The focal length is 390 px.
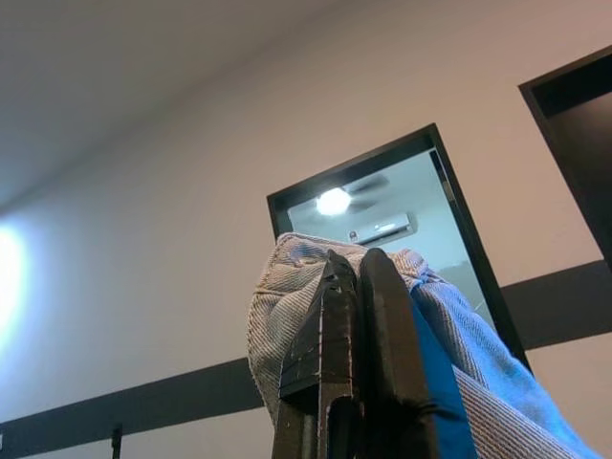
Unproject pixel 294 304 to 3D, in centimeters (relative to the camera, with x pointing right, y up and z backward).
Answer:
(-0.4, -2.1, -10.6)

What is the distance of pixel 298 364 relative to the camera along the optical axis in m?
0.069

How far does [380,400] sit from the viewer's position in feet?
0.204

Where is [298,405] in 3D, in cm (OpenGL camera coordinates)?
(-0.2, -3.1, -6.7)

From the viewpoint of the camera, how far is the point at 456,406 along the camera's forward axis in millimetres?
62

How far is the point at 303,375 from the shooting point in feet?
0.218

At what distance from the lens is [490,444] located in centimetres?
7.4

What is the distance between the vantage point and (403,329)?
7.0 centimetres

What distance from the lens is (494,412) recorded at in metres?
0.077

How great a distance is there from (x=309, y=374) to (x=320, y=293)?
0.063 feet

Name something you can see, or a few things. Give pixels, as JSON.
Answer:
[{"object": "ceiling lamp", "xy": [333, 200]}]

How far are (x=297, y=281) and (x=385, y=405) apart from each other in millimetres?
61

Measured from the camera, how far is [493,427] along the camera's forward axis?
7.5cm

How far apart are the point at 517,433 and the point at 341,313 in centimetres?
4.1
